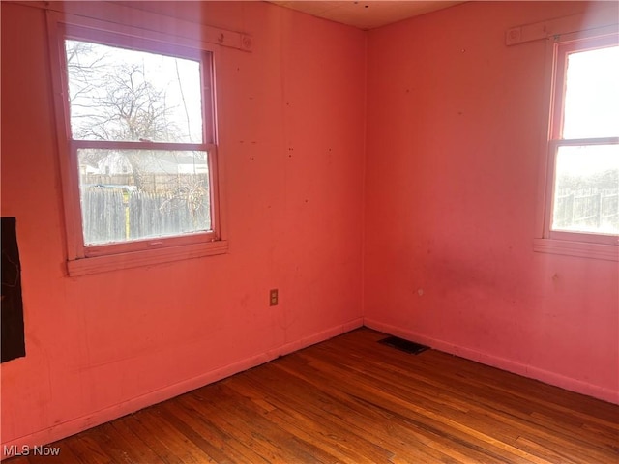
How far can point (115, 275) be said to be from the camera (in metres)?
2.43

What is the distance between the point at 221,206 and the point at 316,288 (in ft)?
3.72

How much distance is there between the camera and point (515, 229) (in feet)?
9.59

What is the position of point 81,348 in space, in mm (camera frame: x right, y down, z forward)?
(-1215, 622, 2336)

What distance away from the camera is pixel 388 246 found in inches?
144

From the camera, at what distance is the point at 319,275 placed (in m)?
3.54

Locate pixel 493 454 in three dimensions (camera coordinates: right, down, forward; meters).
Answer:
(0.91, 1.10, 2.15)

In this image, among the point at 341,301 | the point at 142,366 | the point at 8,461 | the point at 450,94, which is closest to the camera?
the point at 8,461

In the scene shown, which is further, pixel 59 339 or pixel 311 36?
pixel 311 36

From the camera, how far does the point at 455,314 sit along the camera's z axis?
130 inches

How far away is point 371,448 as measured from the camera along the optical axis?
221cm

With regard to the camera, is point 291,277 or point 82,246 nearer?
point 82,246

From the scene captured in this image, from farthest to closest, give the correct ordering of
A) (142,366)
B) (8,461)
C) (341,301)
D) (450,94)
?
(341,301)
(450,94)
(142,366)
(8,461)

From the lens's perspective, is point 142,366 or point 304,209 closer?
point 142,366

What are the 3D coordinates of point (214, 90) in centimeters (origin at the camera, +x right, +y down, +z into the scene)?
(-59, -88, 272)

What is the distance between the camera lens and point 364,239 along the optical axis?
3.84 metres

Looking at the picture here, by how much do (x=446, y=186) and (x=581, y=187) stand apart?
2.87 feet

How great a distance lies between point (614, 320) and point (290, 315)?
209 centimetres

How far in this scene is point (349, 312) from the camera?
384 cm

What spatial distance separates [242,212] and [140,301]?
2.82 ft

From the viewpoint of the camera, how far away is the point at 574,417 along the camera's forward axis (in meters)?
2.46

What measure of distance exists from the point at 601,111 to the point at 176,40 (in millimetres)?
2490

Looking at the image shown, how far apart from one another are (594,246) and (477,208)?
749mm
